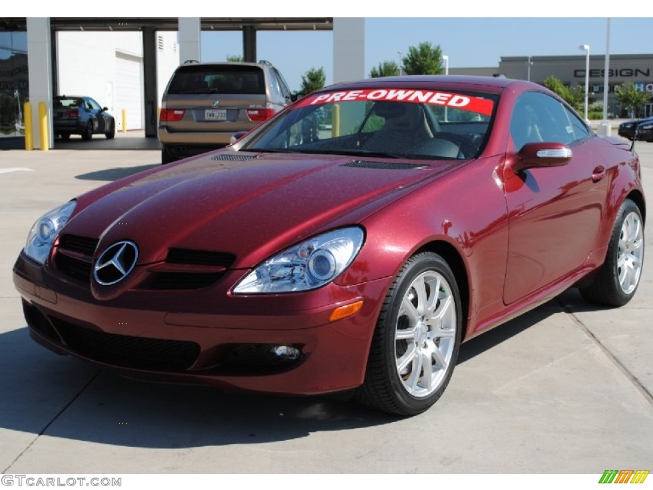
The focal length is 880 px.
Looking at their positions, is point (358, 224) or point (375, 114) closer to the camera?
point (358, 224)

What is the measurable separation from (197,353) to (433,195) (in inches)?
46.6

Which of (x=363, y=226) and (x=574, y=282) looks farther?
(x=574, y=282)

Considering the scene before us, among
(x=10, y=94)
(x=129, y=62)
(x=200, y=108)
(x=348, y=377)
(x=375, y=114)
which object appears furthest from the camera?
(x=129, y=62)

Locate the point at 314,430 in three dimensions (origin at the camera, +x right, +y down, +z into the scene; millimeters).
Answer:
(-48, 736, 3482)

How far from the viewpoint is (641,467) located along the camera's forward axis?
3169 millimetres

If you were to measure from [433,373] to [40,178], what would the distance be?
11.7 meters

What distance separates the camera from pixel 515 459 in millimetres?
3208

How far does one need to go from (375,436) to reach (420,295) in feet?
1.94

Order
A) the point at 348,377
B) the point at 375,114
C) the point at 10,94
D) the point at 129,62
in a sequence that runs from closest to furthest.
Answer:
the point at 348,377
the point at 375,114
the point at 10,94
the point at 129,62

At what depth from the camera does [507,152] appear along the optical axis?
4.29 meters

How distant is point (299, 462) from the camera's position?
3.16m

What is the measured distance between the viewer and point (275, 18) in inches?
1112

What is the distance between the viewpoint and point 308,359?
320 centimetres

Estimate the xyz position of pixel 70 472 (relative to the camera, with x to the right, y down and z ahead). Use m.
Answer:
(-0.89, 0.79, 3.06)

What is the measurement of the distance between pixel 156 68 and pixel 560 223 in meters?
30.0

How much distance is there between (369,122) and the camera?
4.66 meters

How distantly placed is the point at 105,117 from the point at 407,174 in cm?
2751

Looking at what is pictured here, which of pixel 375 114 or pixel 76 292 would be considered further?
pixel 375 114

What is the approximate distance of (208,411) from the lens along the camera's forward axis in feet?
12.1

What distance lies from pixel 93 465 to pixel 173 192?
1.27 m

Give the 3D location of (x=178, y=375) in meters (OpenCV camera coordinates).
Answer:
(-0.56, 0.49, 3.30)

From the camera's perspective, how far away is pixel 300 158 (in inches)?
171
